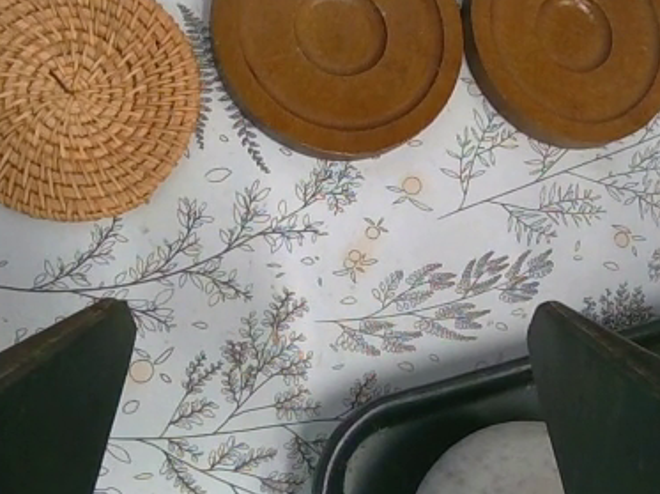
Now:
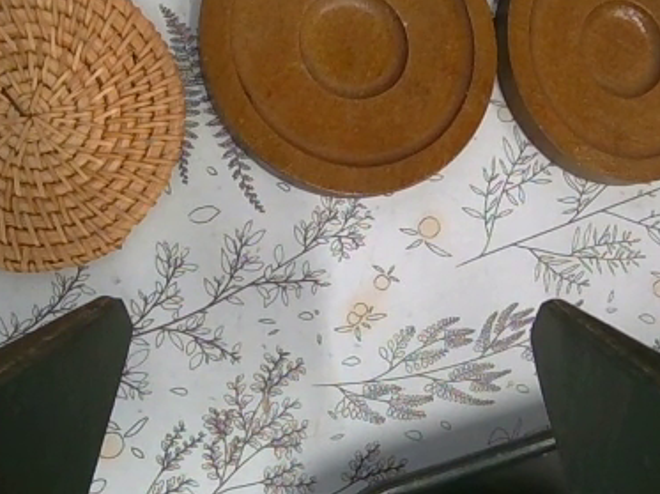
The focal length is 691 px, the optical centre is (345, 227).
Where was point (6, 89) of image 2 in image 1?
[53, 71]
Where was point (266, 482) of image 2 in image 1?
[277, 406]
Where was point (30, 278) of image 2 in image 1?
[74, 227]
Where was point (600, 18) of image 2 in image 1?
[553, 7]
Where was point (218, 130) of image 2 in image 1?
[228, 104]
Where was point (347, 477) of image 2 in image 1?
[348, 402]
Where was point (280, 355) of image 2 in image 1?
[286, 294]
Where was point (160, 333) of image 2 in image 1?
[182, 275]
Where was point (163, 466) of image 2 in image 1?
[188, 390]
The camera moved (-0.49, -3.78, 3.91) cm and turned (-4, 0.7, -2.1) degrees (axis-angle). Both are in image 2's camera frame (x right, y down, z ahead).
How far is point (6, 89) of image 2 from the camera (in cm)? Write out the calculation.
Same point in image 1: (53, 71)
Lens distortion: small
Without the rotation = (53, 71) rotated by (4, -0.7, 2.1) degrees = (44, 7)
Shift in y = 7 - 89 = -82 px
Pixels from centre = 7 - 227 = -220 px
Depth = (focal length * move down - pixels from centre * move ahead) / shift = (691 * (-3.78) - (-220) * 3.91) / (-82) = (-2611.98 - (-860.2)) / (-82) = -1751.78 / (-82) = 21.4 cm
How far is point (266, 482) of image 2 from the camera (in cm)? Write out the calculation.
Same point in image 1: (277, 406)
Lens distortion: small
Without the rotation = (277, 406) rotated by (4, -0.7, 2.1) degrees = (264, 353)
Shift in y = 353 - 482 = -129 px
Pixels from centre = 353 - 227 = 126 px
Depth = (focal length * move down - pixels from centre * move ahead) / shift = (691 * (-3.78) - 126 * 3.91) / (-129) = (-2611.98 - 492.66) / (-129) = -3104.64 / (-129) = 24.1 cm
